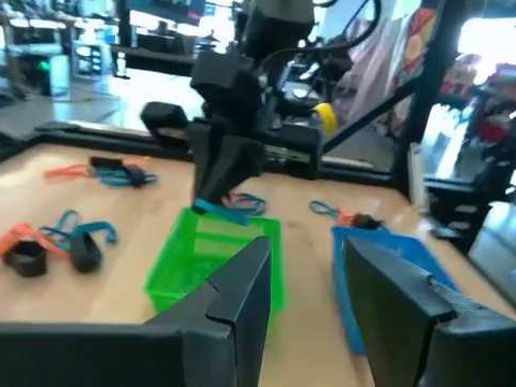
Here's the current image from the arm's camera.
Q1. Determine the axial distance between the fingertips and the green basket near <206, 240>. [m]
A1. 0.269 metres

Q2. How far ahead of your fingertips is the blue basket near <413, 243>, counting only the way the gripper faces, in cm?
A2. 28.1 centimetres

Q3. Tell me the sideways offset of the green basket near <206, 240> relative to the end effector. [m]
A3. left: 0.091 metres

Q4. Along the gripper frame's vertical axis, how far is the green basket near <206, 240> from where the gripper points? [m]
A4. down: 0.131 metres

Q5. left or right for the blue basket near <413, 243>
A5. right

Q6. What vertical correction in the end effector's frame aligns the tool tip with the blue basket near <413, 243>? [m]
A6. down: 0.141 metres

